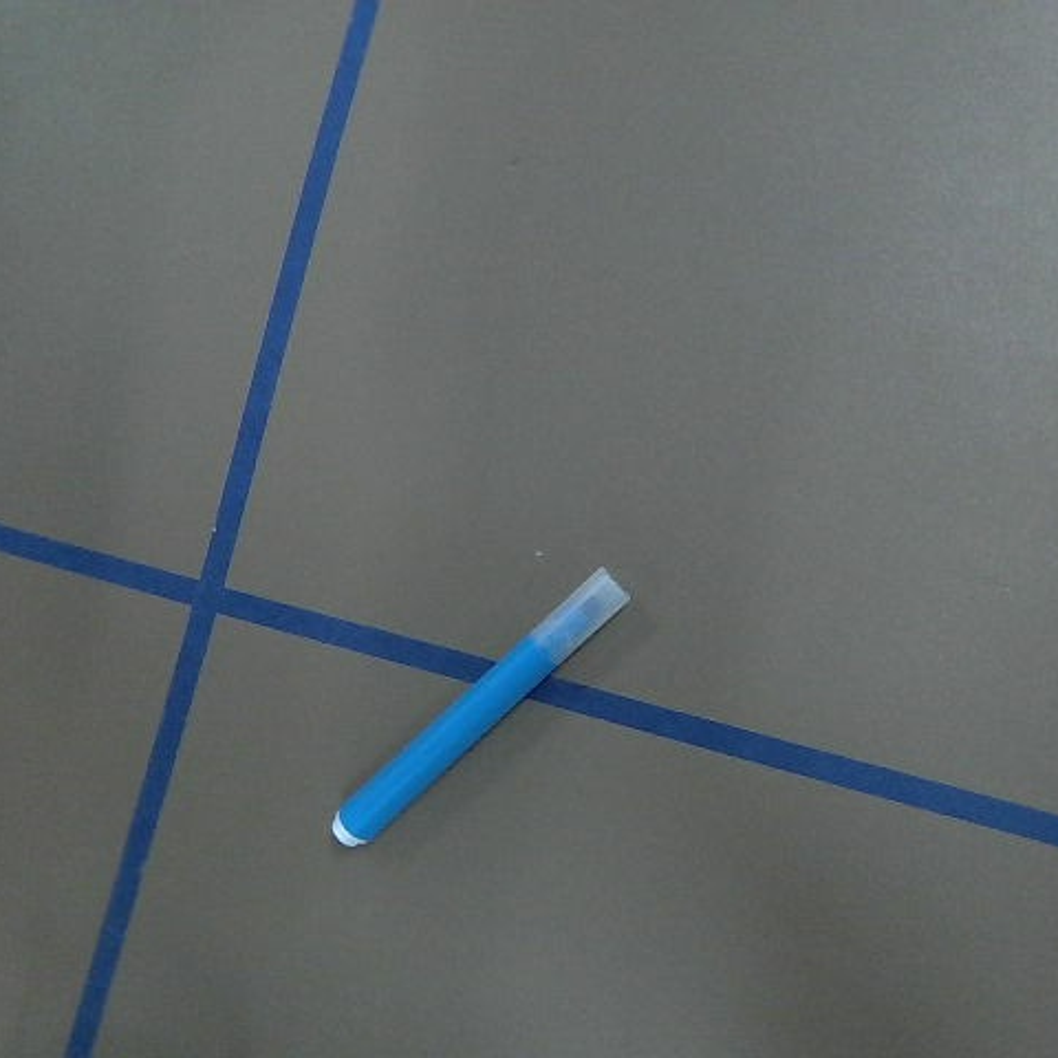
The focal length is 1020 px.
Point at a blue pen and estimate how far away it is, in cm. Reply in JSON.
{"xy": [589, 607], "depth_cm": 35.4}
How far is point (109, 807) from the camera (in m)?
0.379
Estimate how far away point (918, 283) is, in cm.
35.9
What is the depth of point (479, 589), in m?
0.369
